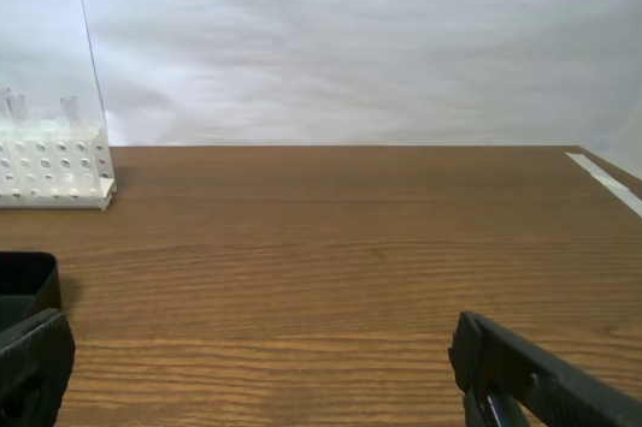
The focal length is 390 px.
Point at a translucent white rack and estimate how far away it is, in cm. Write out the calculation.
Pixel: (10, 164)
Edge pixels: (18, 121), (19, 205)
Size in pixels = √((19 - 18)² + (205 - 121)²) = 84 px
Physical size ≈ 9.5 cm
Distance from the camera = focal length · physical size / size in pixels = 390 · 9.5 / 84 = 44.1 cm
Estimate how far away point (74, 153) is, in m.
0.42
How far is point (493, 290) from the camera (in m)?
0.36
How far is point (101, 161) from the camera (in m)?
0.45
